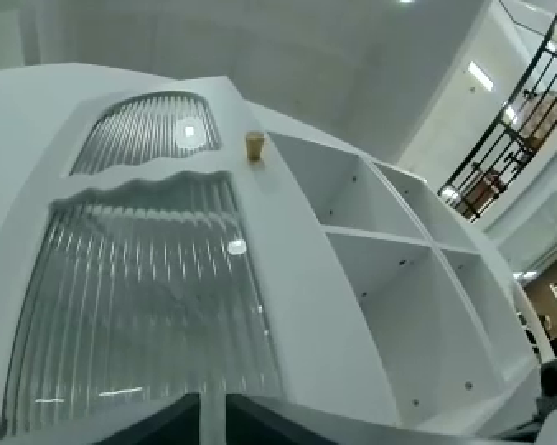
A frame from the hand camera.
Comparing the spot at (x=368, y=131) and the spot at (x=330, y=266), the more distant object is the spot at (x=368, y=131).
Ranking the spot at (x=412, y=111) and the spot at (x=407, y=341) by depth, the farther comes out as the spot at (x=412, y=111).
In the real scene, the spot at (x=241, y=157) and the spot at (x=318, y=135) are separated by 1.49 meters, point to point.
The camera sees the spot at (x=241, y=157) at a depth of 0.25 meters.
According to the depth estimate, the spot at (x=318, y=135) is 1.63 meters from the camera.
